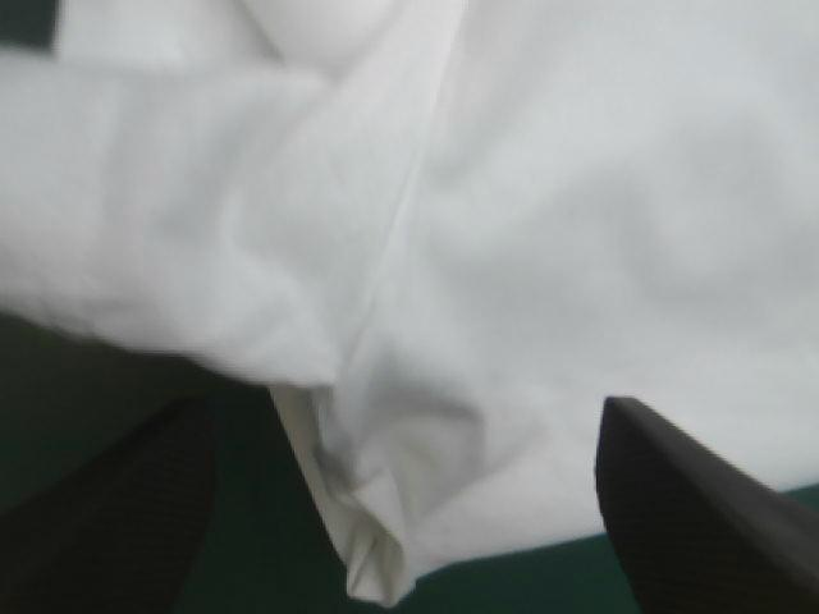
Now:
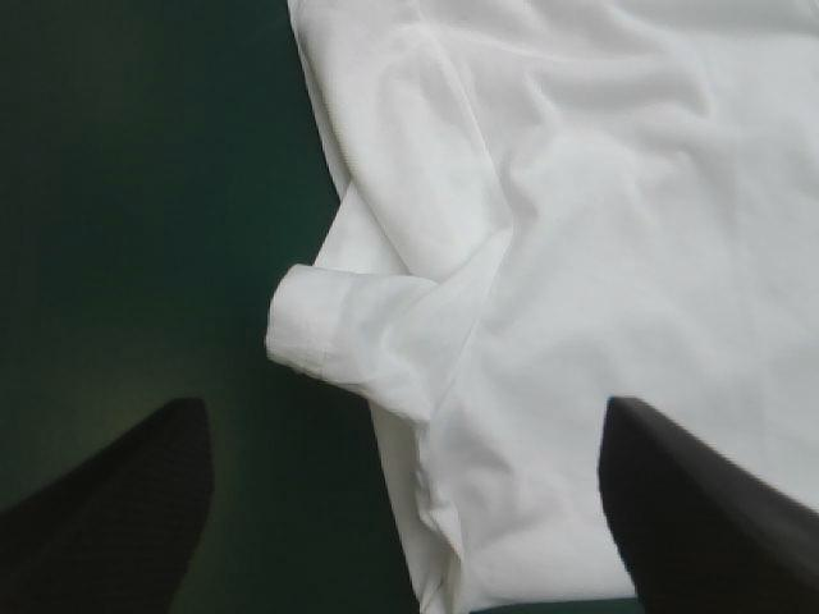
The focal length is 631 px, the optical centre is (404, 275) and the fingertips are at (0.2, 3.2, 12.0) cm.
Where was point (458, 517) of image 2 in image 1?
[395, 485]
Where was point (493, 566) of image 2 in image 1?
[448, 529]
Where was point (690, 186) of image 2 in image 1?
out of view
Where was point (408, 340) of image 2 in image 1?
[280, 228]
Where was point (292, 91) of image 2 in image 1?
out of view
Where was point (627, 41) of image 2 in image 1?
out of view
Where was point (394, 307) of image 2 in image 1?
[236, 157]
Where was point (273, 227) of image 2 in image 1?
out of view
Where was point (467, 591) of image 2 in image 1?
[411, 566]
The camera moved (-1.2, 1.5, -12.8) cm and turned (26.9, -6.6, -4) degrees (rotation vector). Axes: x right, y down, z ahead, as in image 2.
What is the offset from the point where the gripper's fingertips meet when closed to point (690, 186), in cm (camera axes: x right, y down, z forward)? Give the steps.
Same point in image 1: out of view, so can't triangulate
Estimated depth ≈ 28.1 cm
Right of the camera = (x − centre x) × depth ÷ focal length = (690 − 404) × 28.1 ÷ 631 = 12.7 cm
Down from the camera = (y − centre y) × depth ÷ focal length = (186 − 275) × 28.1 ÷ 631 = -4.0 cm
Offset = (right, down, depth) − fingertips = (12.7, -4.0, 28.1) − (0.2, 3.2, 12.0) = (12.5, -7.2, 16.1) cm
Would closing now pinch that exact spot? no
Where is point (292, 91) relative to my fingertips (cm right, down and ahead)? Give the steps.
Same point in image 1: out of view, so can't triangulate
Estimated depth ≈ 29.2 cm
Right of the camera = (x − centre x) × depth ÷ focal length = (292 − 404) × 29.2 ÷ 631 = -5.2 cm
Down from the camera = (y − centre y) × depth ÷ focal length = (91 − 275) × 29.2 ÷ 631 = -8.5 cm
Offset = (right, down, depth) − fingertips = (-5.2, -8.5, 29.2) − (0.2, 3.2, 12.0) = (-5.4, -11.7, 17.2) cm
Would closing now pinch that exact spot? no
